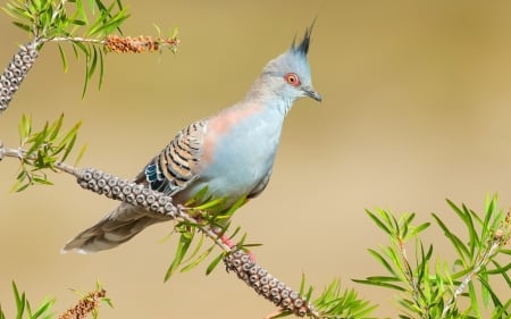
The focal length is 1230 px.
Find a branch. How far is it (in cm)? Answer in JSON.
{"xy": [179, 212], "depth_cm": 128.1}
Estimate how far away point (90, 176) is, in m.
1.246
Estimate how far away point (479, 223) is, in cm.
130.9
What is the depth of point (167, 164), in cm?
191.4
